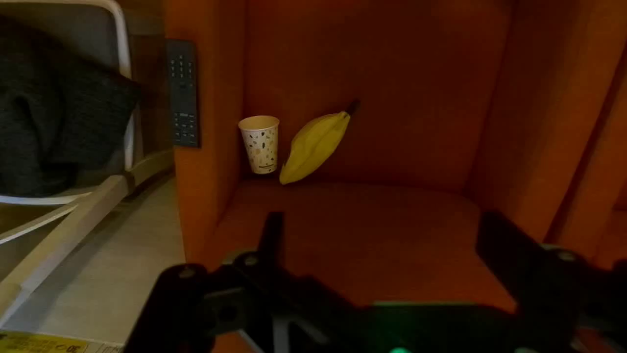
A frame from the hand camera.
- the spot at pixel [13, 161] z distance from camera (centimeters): 70.7
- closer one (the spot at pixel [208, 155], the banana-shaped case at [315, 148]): spot at pixel [208, 155]
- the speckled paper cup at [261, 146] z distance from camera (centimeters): 77.1
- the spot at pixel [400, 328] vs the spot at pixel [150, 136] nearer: spot at pixel [400, 328]
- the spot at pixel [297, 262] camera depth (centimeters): 62.9
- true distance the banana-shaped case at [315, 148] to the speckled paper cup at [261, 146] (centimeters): 11.5
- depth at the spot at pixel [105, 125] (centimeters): 77.3
